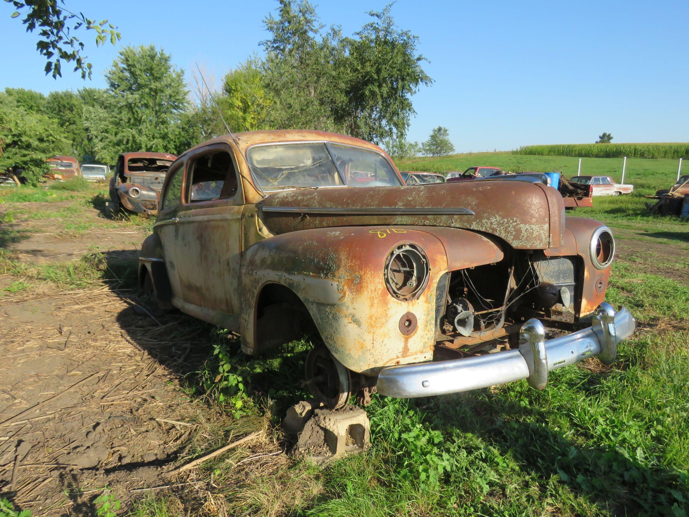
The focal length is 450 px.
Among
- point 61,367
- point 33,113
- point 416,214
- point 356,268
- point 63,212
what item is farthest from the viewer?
point 33,113

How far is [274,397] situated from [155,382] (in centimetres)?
111

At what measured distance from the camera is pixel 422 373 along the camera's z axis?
1.87m

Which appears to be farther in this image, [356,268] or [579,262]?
[579,262]

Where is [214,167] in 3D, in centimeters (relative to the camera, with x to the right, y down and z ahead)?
(-107, -75, 371)

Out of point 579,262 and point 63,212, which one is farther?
point 63,212

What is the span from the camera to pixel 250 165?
3271 millimetres

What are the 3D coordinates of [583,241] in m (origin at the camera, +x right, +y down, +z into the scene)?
(1.48, -0.10, 2.79)

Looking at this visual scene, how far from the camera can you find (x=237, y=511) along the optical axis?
198cm

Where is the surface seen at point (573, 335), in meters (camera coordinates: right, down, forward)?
(1.16, 0.39, 2.28)

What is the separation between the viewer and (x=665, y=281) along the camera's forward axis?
5.63 meters

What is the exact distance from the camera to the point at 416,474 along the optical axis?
2.16m

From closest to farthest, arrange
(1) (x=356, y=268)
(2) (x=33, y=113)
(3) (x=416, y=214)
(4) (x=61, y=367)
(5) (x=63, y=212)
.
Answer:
(1) (x=356, y=268) < (3) (x=416, y=214) < (4) (x=61, y=367) < (5) (x=63, y=212) < (2) (x=33, y=113)

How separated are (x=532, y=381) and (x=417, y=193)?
50.3 inches

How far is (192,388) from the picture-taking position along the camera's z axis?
10.5ft

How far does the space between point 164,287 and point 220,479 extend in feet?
8.70

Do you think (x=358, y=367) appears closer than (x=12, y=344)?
Yes

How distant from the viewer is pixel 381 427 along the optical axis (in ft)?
8.22

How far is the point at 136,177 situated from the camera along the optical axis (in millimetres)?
11695

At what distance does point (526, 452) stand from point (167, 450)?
1956 millimetres

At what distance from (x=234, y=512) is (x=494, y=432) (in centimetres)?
146

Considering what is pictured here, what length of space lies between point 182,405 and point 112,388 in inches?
26.3

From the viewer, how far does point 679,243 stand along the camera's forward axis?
9.58m
